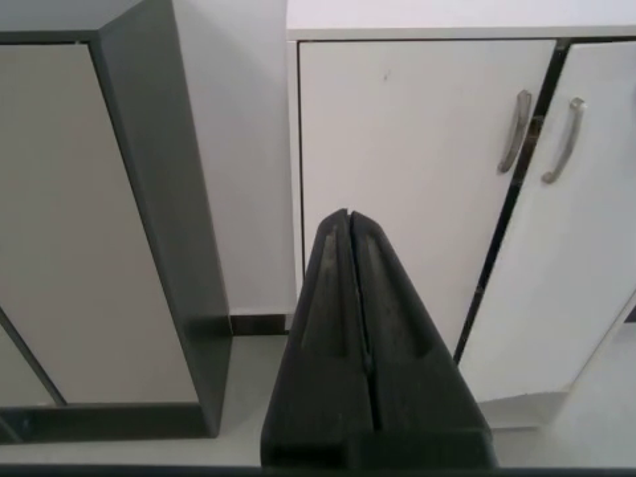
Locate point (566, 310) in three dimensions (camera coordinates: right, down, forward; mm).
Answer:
(362, 106, 642)

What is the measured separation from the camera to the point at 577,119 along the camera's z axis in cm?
44.8

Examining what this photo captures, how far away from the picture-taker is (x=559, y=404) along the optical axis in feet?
2.730

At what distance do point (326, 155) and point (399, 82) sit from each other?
10.1cm

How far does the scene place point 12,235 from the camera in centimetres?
51.0

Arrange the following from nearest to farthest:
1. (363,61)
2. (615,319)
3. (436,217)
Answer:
(363,61) → (436,217) → (615,319)

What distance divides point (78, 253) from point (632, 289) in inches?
29.04

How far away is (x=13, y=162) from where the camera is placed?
0.449 m

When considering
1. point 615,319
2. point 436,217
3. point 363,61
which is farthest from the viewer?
point 615,319

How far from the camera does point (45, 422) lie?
80.6cm

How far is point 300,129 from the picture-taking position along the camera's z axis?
1.434ft

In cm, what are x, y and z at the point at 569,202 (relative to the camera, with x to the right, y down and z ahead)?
(29.3, -4.3, 51.6)

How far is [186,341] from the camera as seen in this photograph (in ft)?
2.131

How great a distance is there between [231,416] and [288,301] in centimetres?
27.0

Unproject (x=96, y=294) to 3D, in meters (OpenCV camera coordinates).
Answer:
(-0.297, 0.075, 0.578)

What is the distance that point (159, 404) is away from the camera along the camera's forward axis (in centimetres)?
75.9

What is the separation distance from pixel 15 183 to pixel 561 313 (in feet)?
2.383

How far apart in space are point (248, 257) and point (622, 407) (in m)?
0.839

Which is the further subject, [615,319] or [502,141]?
[615,319]

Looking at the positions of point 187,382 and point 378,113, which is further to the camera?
point 187,382

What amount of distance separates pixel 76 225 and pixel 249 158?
1.091ft

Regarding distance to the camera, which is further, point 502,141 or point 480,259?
point 480,259

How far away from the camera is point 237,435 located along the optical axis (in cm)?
86.9
